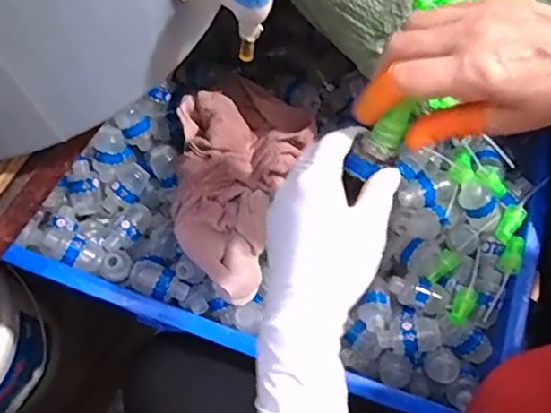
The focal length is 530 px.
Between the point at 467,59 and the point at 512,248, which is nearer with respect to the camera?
the point at 467,59

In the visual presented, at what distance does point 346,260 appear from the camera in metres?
0.298

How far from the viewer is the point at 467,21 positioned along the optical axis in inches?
11.77

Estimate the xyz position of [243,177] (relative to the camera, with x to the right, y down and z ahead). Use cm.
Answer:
(-3.2, -2.8, 52.2)

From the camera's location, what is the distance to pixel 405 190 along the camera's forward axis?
544mm

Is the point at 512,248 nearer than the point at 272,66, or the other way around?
the point at 512,248

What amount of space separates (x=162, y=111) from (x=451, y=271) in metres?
0.341

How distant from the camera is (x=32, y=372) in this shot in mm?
718

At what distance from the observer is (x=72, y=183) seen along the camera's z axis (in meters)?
0.536

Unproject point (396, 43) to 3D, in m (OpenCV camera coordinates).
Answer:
(0.072, -0.097, 0.318)

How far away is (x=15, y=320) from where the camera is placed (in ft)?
2.202

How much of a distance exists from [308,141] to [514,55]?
263 mm

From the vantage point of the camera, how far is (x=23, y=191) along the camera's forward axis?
400 mm

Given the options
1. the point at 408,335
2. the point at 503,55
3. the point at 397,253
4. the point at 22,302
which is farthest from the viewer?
the point at 22,302

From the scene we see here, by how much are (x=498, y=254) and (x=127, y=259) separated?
14.29 inches

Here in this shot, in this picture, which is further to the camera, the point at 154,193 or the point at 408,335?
the point at 154,193

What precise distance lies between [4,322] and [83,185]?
236 millimetres

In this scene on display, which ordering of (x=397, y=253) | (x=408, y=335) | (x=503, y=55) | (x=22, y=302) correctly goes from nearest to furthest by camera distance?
(x=503, y=55) < (x=408, y=335) < (x=397, y=253) < (x=22, y=302)

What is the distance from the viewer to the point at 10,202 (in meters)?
0.394

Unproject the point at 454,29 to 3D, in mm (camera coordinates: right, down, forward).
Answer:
(99, -98, 299)

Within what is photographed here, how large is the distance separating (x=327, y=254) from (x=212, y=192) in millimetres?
239

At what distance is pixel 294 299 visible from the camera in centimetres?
28.4

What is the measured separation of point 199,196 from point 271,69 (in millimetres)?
180
